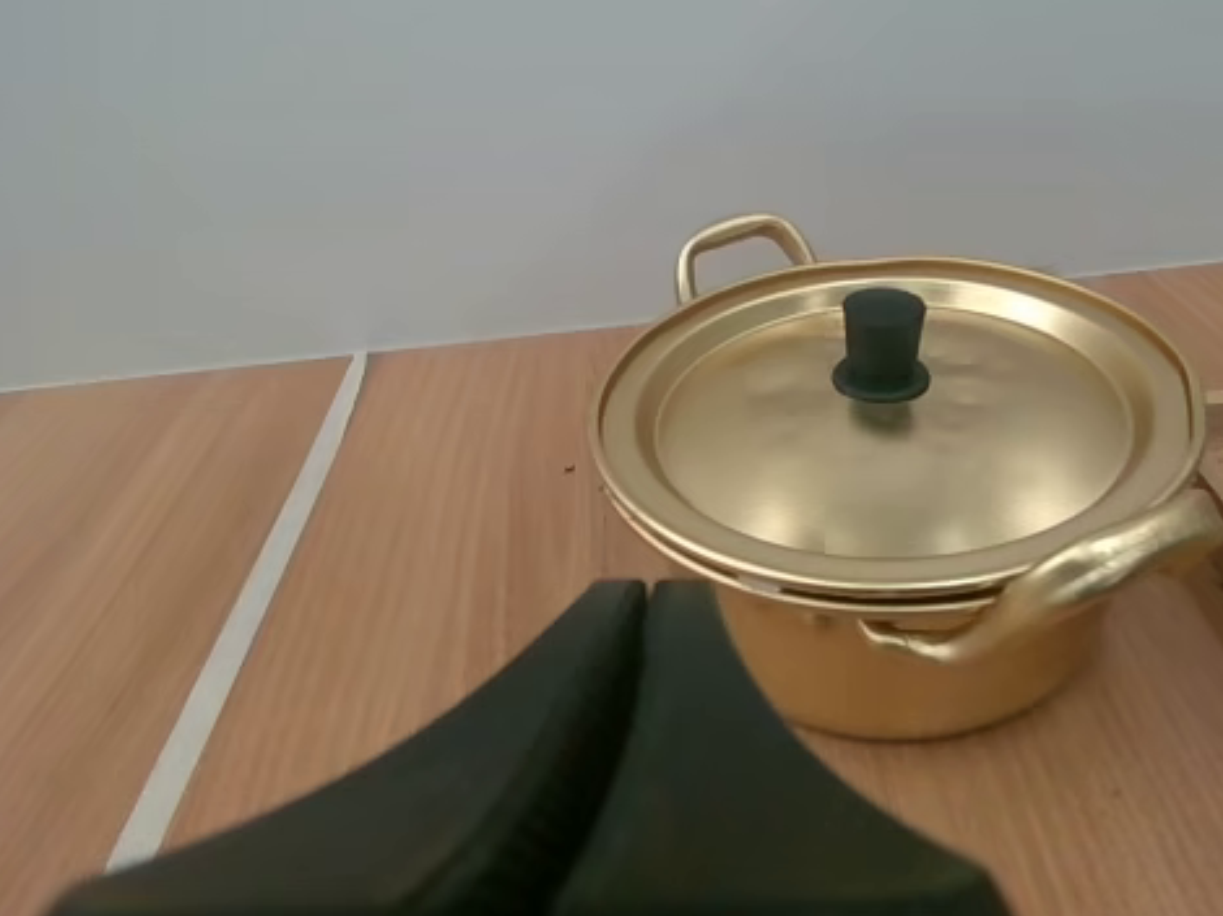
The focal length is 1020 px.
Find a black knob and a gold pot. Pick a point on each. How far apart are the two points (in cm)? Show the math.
Black knob: pixel (878, 368), depth: about 27.5 cm
Gold pot: pixel (917, 459), depth: about 25.8 cm
Difference in the image plane: about 2.5 cm
Depth difference = 27.5 - 25.8 = 1.7 cm
Total distance = sqrt(difference in the image plane^2 + depth difference^2) = sqrt(2.5^2 + 1.7^2) = 3.0 cm
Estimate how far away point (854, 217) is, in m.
0.477
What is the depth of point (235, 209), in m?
0.446
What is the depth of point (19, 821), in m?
0.269
